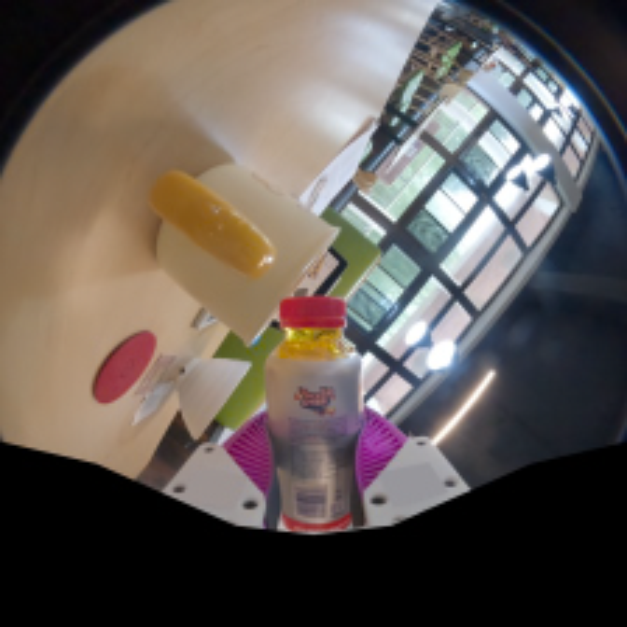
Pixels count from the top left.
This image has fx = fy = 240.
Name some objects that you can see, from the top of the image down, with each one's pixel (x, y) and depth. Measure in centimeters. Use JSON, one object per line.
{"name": "white paper sheet", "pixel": [342, 166], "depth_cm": 40.2}
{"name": "cream mug with yellow handle", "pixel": [236, 244], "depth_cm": 7.2}
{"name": "green box", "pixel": [359, 253], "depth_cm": 113.0}
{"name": "red round coaster", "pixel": [127, 362], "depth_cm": 16.0}

